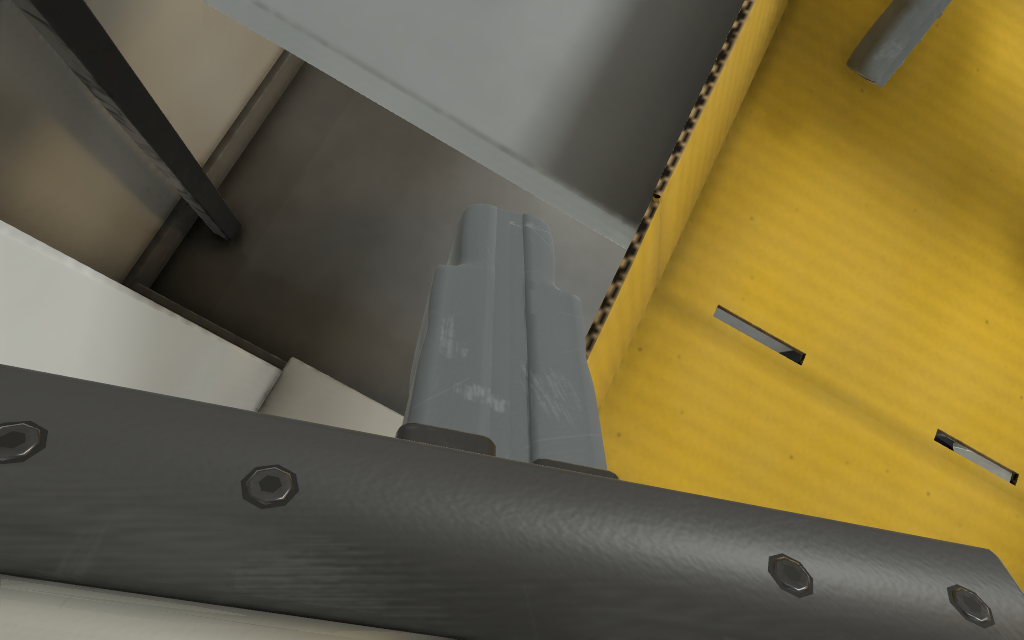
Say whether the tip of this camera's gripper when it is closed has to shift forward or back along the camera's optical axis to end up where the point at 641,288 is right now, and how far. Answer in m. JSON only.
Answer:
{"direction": "forward", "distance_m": 0.046}

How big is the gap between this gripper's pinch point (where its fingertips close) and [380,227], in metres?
0.89

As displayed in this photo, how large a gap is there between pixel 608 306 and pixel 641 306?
0.05 metres

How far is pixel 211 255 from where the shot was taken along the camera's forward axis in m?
0.95

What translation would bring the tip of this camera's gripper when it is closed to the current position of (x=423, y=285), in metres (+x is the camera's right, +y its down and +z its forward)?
(-0.131, -0.036, 0.854)

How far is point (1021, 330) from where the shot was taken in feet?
0.83

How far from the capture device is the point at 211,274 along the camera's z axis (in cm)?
94.9

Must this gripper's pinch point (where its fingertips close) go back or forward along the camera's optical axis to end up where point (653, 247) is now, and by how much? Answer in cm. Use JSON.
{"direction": "forward", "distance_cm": 3.7}

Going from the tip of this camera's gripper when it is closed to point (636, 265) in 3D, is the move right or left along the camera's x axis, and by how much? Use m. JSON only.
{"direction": "right", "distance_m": 0.036}

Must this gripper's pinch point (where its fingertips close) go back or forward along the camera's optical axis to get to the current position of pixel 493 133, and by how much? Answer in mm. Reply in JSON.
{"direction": "forward", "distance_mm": 76}

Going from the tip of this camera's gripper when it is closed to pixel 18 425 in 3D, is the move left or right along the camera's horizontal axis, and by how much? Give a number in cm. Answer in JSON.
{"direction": "left", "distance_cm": 3.8}

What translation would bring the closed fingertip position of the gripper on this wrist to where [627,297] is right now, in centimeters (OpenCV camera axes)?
(3.5, 1.0, 3.0)

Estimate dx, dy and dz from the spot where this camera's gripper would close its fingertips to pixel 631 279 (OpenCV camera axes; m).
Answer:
(0.035, 0.006, 0.025)

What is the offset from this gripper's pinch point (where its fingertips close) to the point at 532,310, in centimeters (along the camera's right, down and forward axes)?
(0.7, 1.5, -3.8)

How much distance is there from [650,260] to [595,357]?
38 mm

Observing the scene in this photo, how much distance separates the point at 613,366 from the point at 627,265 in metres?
0.05

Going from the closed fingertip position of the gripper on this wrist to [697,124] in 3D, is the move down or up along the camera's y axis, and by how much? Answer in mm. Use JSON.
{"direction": "up", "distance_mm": 35}

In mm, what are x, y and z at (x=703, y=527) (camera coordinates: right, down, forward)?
(20, 21, 68)

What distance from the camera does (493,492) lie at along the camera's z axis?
64 mm

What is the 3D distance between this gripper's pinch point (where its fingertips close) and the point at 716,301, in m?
0.11
